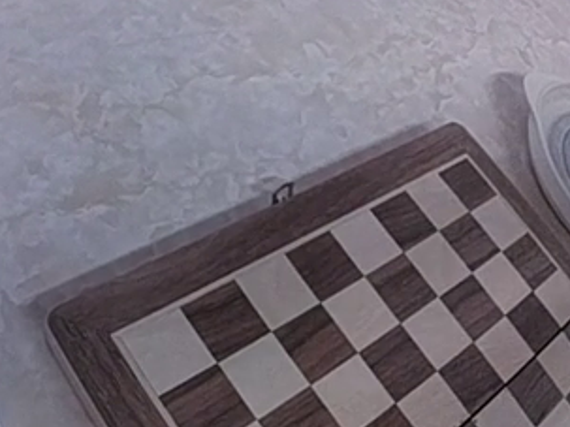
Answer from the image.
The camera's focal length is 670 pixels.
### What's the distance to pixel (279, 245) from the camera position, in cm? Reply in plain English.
It's roughly 32.4 cm from the lens.

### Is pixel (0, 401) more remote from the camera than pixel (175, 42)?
no

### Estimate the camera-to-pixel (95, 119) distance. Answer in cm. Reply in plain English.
35.8 cm from the camera.

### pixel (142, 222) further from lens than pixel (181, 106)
no

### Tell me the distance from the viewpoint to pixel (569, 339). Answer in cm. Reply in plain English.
Roughly 35.4 cm from the viewpoint.

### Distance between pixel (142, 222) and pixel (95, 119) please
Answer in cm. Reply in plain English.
Somewhere around 7.1 cm.

